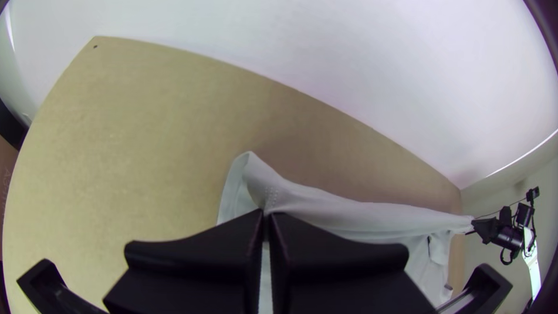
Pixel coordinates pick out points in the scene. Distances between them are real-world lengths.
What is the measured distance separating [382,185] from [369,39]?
0.227 m

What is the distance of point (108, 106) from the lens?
0.156 metres

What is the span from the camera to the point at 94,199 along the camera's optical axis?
123mm

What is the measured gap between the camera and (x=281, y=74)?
0.910 ft

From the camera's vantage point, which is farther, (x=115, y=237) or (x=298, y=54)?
(x=298, y=54)

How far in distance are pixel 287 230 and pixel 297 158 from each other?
6.92 inches

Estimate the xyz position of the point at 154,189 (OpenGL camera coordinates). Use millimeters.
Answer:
(-112, -30, -157)

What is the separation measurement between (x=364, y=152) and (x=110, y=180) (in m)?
0.344

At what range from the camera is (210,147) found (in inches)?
7.79

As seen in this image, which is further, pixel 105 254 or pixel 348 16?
pixel 348 16

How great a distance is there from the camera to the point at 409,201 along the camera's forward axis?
33.8 centimetres

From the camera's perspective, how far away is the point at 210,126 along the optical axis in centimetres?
20.7

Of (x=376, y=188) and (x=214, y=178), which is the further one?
(x=376, y=188)

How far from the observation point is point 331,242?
2.16 inches

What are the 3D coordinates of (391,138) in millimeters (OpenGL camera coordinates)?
(242, 41, -389)

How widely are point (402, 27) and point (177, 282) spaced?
11.96 inches

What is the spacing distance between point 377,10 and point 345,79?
12.3 centimetres

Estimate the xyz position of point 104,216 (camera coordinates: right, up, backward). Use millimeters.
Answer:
(-154, -53, -124)

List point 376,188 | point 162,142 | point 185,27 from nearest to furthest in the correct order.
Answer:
point 162,142
point 185,27
point 376,188

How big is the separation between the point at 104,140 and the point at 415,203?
1.684ft

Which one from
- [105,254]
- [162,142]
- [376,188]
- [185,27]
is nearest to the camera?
[105,254]

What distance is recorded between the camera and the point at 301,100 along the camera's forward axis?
0.937 feet

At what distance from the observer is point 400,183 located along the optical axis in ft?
1.110
